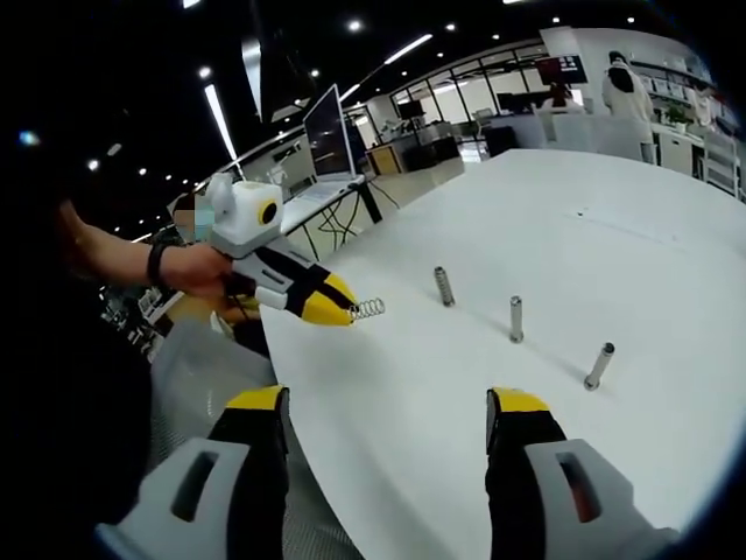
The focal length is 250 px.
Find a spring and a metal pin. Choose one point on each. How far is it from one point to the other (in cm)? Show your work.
Spring: pixel (368, 308), depth ≈ 23.9 cm
Metal pin: pixel (516, 303), depth ≈ 20.6 cm
Offset across the image ≈ 13.8 cm
Depth offset = 23.9 − 20.6 = 3.3 cm
Total distance = √(offset across the image² + depth offset²) = √(13.8² + 3.3²) = 14.2 cm
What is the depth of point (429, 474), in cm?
16.4
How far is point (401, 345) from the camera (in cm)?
30.1
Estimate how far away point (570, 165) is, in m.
0.561
